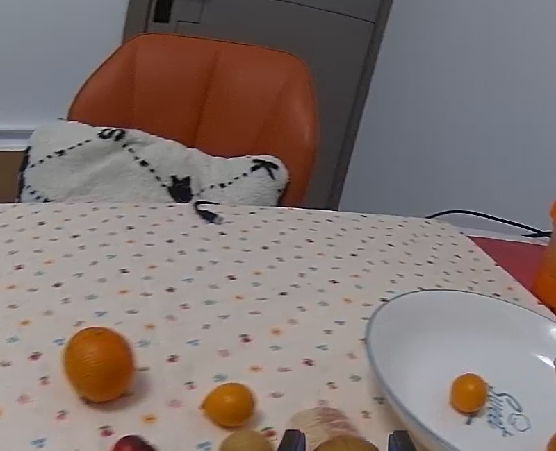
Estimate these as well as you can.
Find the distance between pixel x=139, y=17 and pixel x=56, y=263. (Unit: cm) 135.6cm
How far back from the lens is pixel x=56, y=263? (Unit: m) 0.395m
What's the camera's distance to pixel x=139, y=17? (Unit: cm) 152.5cm
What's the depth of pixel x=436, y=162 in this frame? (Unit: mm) 1458mm
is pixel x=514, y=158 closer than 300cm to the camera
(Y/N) Y
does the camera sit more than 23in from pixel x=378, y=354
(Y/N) N
